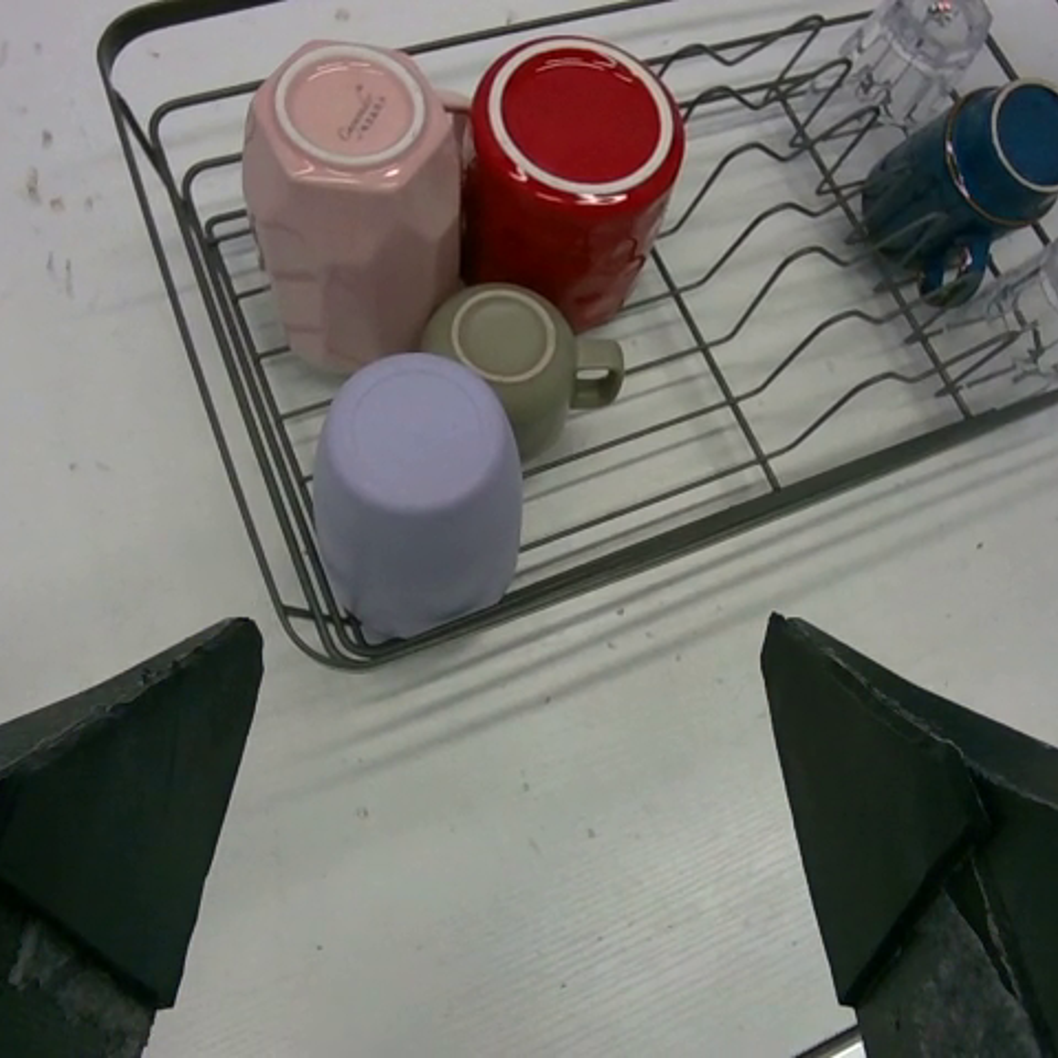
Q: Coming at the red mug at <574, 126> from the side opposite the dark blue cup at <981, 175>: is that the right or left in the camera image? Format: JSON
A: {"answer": "left"}
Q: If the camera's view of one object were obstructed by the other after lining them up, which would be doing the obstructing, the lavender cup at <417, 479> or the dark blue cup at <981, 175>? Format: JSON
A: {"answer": "the lavender cup"}
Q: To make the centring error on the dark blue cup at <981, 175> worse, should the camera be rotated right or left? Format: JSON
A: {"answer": "left"}
